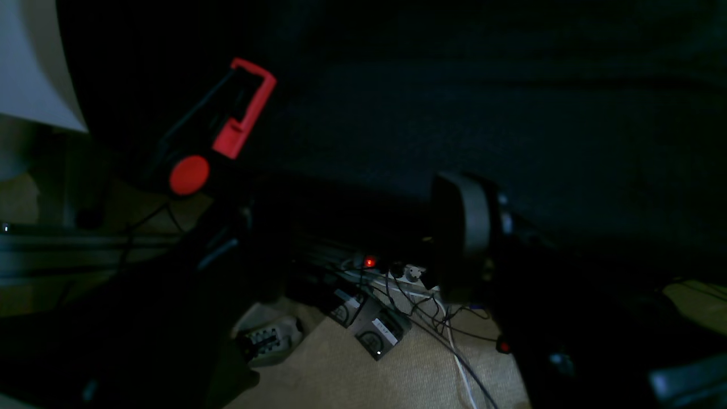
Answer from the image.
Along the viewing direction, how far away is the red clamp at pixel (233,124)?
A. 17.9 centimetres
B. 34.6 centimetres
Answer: A.
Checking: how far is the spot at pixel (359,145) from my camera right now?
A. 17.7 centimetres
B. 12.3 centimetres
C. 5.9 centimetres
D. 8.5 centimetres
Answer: A.
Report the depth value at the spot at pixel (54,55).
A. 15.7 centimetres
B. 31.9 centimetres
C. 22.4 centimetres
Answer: C.
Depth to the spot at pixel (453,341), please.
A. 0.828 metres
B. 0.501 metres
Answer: A.
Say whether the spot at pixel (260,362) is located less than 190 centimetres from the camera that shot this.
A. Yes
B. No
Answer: A.
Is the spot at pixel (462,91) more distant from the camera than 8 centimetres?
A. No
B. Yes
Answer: B.
